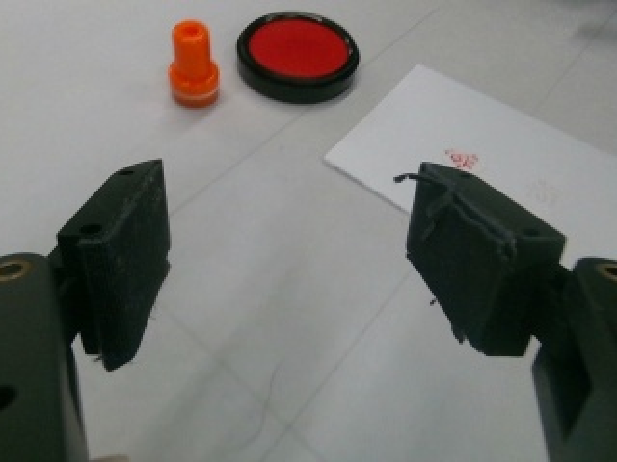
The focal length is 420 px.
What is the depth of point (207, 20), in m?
0.262
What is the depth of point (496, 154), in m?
0.212
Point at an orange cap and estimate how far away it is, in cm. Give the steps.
Position in the image: (191, 70)
Opposite edges: (172, 63), (213, 63)
Size in pixels = 213 − 172 = 41 px
Real size ≈ 2.0 cm
Distance = focal length × real size ÷ size in pixels = 420 × 2.0 ÷ 41 = 20.5 cm
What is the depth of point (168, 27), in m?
0.255
